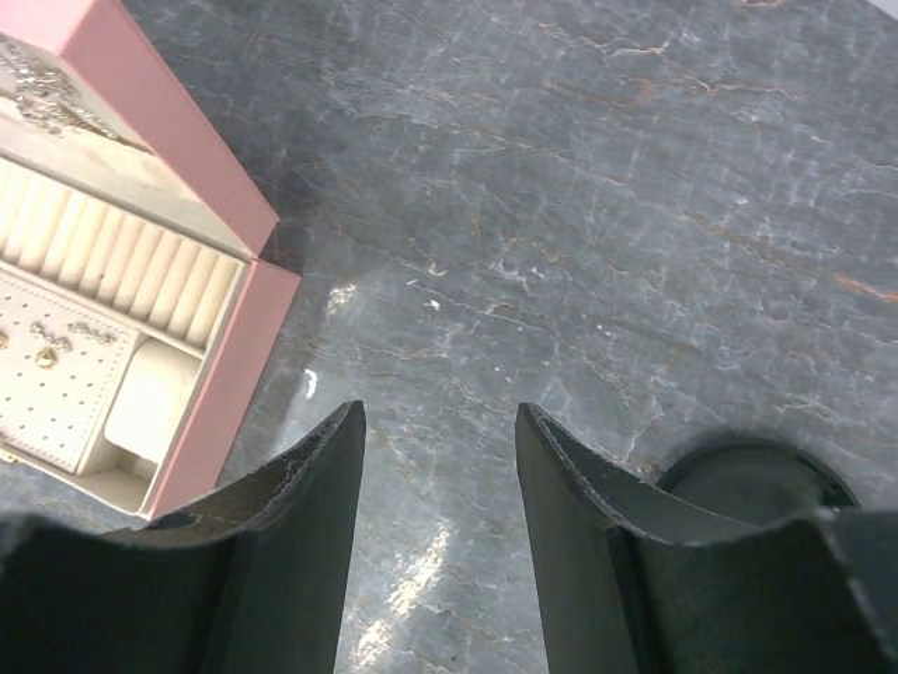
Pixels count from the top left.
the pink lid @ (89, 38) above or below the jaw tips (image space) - above
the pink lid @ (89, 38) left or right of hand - left
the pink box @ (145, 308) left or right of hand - left
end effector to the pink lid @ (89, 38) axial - 9.7 cm
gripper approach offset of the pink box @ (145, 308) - 15.7 cm
